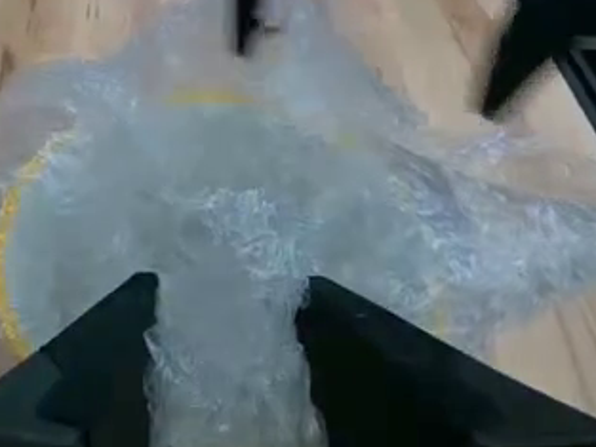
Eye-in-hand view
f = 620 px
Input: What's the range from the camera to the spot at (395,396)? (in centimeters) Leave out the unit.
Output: 7.3
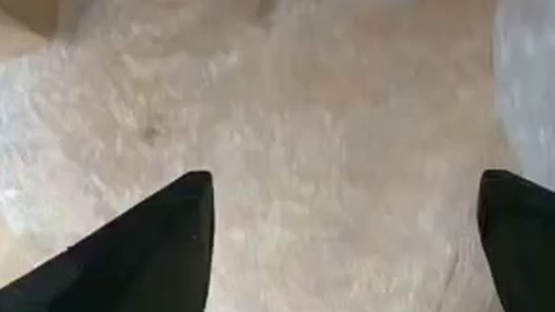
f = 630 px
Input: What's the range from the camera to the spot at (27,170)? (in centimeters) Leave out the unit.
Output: 27.9
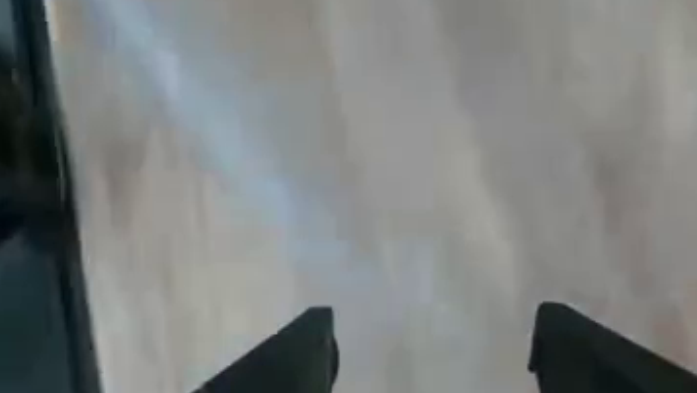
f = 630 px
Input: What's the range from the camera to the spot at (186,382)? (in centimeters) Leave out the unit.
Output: 27.6
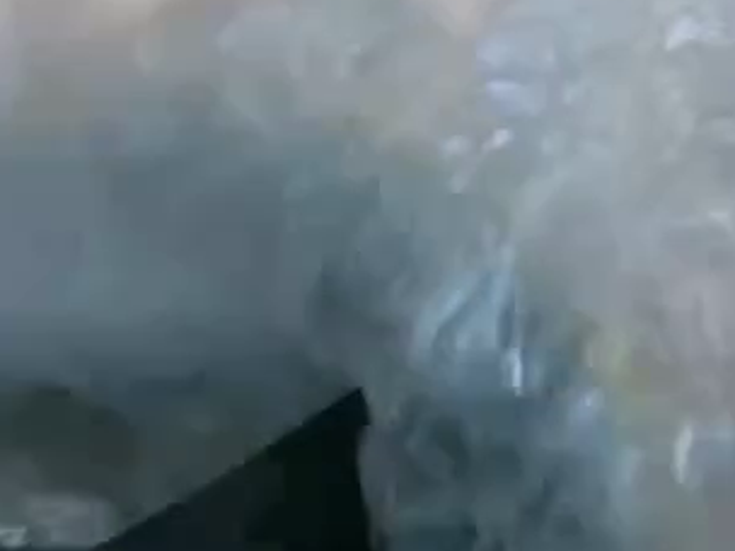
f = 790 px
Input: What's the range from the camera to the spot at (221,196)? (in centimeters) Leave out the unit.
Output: 14.2
